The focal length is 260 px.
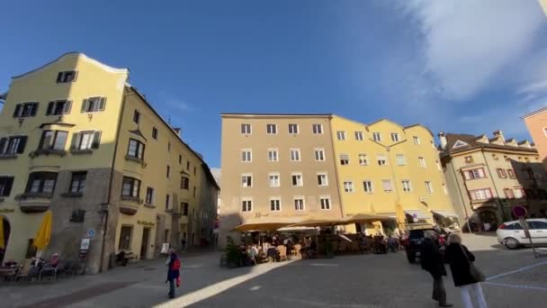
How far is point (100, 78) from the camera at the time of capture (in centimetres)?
2367

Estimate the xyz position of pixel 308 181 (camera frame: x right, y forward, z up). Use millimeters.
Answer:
(4363, 32438, -3456)

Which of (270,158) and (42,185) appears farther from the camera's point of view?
(270,158)

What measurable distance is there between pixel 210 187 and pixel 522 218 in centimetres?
4852

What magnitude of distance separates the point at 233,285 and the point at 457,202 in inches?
1672

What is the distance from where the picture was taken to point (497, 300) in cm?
698

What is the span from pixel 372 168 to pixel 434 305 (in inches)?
1138

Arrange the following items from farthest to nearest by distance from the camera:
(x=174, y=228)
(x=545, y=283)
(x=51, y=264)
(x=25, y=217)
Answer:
(x=174, y=228), (x=25, y=217), (x=51, y=264), (x=545, y=283)

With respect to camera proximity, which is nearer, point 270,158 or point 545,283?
point 545,283

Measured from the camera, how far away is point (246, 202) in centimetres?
3075

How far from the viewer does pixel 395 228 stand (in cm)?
3166

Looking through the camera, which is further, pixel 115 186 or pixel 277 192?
pixel 277 192

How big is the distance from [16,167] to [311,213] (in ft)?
92.0

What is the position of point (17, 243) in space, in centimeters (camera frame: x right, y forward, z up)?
(-1909, 1920, -668)

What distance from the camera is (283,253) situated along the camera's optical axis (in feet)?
63.4

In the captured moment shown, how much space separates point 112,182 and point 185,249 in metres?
16.5

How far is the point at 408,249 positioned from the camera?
14.9 m

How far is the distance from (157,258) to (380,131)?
3225 centimetres

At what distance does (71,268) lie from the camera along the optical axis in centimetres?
1758

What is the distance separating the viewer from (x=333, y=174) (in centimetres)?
3312

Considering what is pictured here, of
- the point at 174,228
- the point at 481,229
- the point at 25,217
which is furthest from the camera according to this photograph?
the point at 481,229

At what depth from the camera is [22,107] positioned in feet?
76.1

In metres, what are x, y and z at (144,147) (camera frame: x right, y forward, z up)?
(-12.30, 24.53, 0.64)
